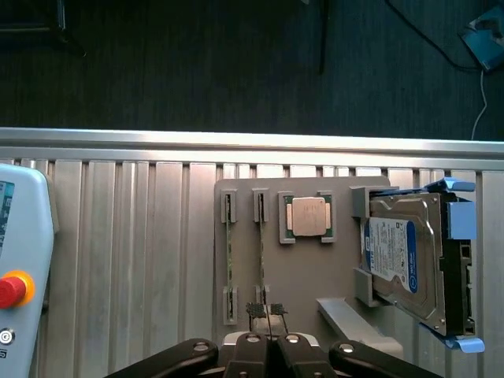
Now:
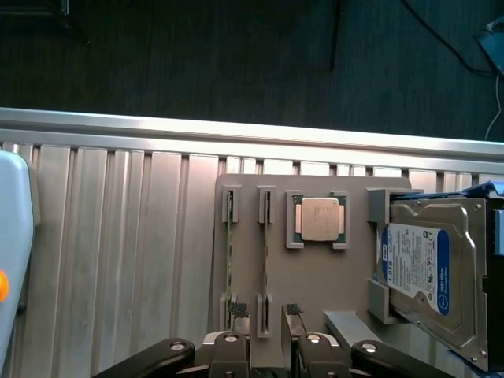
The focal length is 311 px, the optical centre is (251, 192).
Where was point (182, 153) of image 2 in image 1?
[183, 162]
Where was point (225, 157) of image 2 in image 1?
[222, 164]
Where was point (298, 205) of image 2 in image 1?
[288, 205]
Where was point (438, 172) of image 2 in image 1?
[414, 169]
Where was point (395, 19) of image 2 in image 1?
[381, 20]
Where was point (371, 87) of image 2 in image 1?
[360, 87]
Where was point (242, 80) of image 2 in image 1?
[236, 86]
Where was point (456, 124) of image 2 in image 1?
[444, 120]
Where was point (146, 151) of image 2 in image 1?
[150, 162]
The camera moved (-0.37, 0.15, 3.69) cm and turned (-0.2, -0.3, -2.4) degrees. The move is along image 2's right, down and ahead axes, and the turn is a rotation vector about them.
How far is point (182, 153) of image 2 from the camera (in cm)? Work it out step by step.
Same point in image 1: (183, 162)
Lens distortion: small
With the camera's turn undone = (183, 162) rotated by (0.2, 0.3, 2.4) degrees = (186, 158)
Parallax in y = 158 - 153 = 5 px, too small to triangulate
Depth ≈ 33.4 cm
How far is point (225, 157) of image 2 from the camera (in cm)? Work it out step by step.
Same point in image 1: (222, 164)
Lens distortion: small
With the camera's turn undone = (222, 164) rotated by (0.2, 0.3, 2.4) degrees = (225, 162)
Parallax in y = 162 - 157 = 5 px, too small to triangulate
Depth ≈ 33.5 cm
